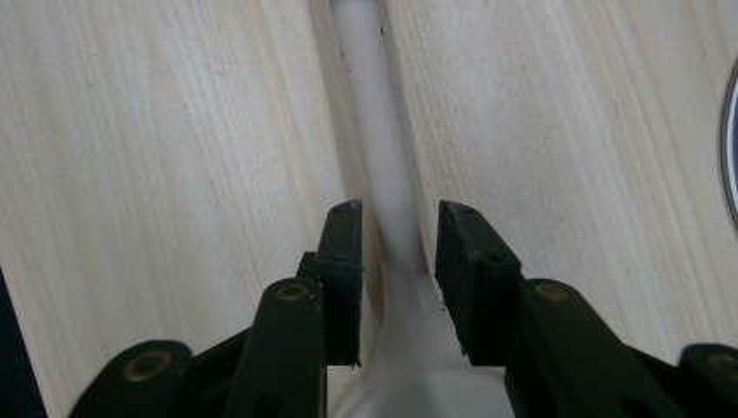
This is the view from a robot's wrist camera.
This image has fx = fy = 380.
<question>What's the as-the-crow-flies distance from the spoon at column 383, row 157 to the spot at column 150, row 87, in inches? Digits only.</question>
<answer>3.2</answer>
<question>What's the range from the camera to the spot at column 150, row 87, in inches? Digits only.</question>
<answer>4.9</answer>
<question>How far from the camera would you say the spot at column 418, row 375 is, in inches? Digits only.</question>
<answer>4.0</answer>
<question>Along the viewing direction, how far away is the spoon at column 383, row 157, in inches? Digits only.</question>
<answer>4.3</answer>
